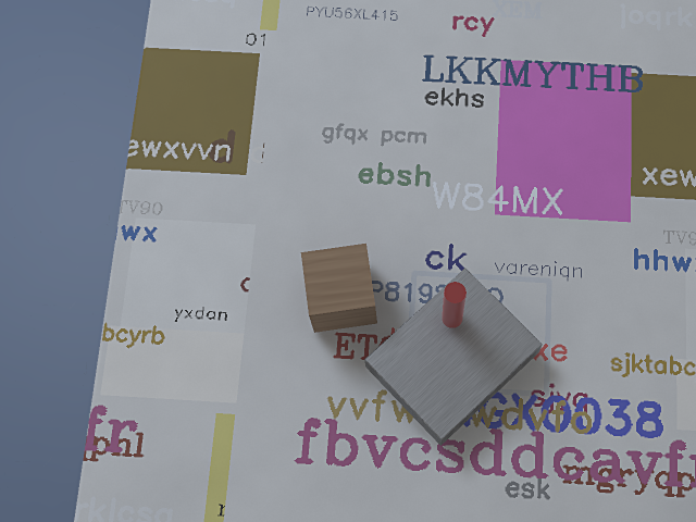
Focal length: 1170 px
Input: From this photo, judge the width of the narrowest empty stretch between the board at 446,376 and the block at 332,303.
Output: 1.4cm
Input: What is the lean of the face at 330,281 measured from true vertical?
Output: 90°
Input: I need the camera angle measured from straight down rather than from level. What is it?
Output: 18°
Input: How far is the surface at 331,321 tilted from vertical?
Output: 0°
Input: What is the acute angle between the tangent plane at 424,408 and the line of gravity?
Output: 90°
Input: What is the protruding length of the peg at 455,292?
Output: 5.0cm
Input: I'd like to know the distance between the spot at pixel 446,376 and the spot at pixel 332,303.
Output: 7.4cm
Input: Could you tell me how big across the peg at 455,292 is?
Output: 1.2cm
